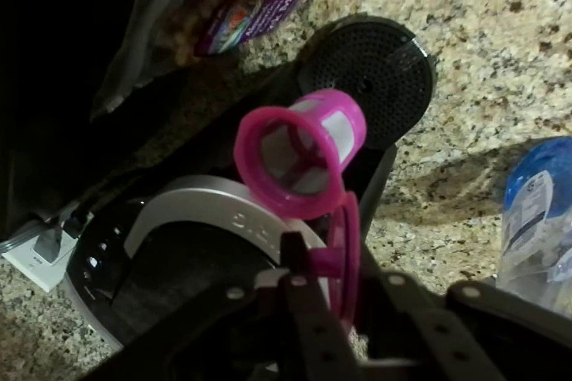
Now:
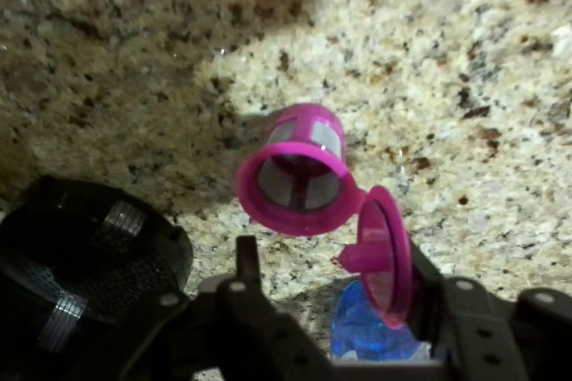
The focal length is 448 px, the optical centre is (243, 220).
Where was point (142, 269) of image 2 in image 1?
[409, 88]
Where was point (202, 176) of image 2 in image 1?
[478, 31]
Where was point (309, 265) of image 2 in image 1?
[515, 122]
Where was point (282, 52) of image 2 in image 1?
out of view
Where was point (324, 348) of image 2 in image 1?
[485, 209]
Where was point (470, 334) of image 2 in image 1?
on the gripper
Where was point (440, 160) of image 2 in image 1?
out of view
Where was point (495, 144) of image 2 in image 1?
out of view
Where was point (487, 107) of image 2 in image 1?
out of view
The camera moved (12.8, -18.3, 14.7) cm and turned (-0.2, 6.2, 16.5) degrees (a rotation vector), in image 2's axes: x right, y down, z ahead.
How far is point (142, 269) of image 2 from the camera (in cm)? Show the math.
Match in image 1: (409, 88)
Lens distortion: small
Without the rotation = (409, 88) rotated by (0.2, -6.2, -16.5) degrees = (314, 56)
Parallax in y = 56 - 269 = -213 px
Pixels from centre = 56 - 220 = -164 px
Depth = (focal length * move down - pixels from centre * move ahead) / parallax = (448 * (-18.3) - (-164) * 14.7) / (-213) = (-8198.4 - (-2410.8)) / (-213) = -5787.6 / (-213) = 27.2 cm
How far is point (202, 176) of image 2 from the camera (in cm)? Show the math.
Match in image 1: (478, 31)
Lens distortion: small
Without the rotation = (478, 31) rotated by (0.2, -6.2, -16.5) degrees = (361, -13)
Parallax in y = -13 - 176 = -189 px
Pixels from centre = -13 - 220 = -233 px
Depth = (focal length * move down - pixels from centre * move ahead) / parallax = (448 * (-18.3) - (-233) * 14.7) / (-189) = (-8198.4 - (-3425.1)) / (-189) = -4773.3 / (-189) = 25.3 cm
